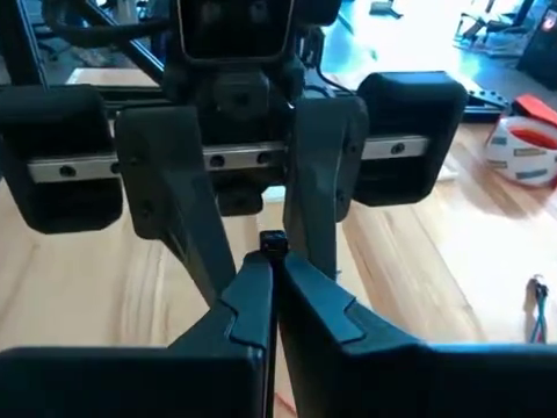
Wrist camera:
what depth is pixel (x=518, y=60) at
315.0 cm.
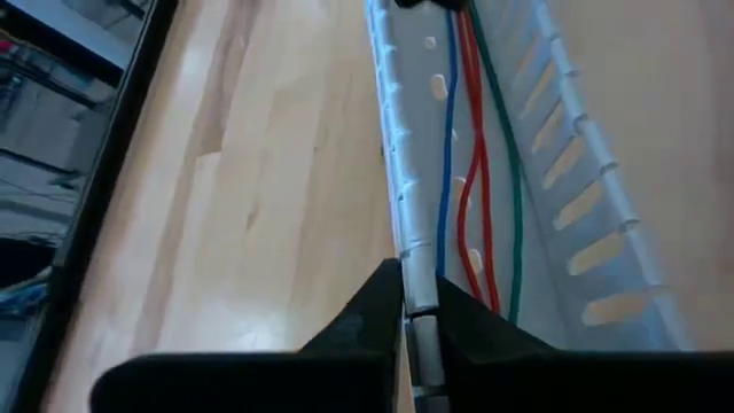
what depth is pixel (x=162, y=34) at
41.9 cm.
